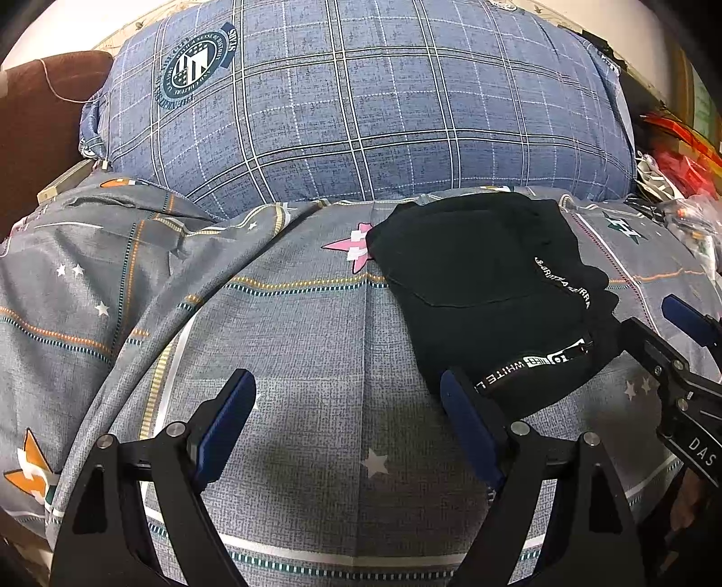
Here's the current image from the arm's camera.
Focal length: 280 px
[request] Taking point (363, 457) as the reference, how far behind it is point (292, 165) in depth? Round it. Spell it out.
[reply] nine inches
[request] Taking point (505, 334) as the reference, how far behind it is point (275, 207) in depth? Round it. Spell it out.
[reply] nine inches
